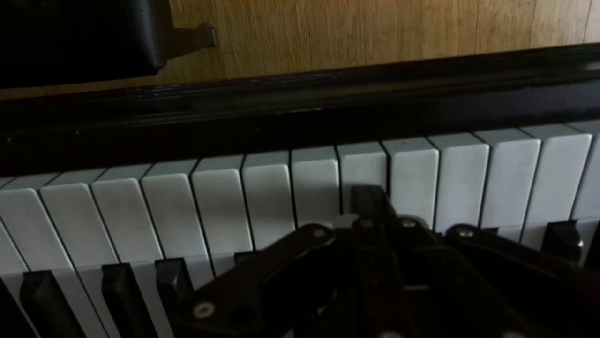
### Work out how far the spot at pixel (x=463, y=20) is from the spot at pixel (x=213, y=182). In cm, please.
87.8

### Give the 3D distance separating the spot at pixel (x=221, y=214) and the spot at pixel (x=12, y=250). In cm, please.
10.8

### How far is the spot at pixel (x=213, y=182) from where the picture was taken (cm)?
16.2

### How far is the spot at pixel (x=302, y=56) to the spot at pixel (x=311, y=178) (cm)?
74.0

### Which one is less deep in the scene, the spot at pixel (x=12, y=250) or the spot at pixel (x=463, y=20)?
spot at pixel (x=12, y=250)

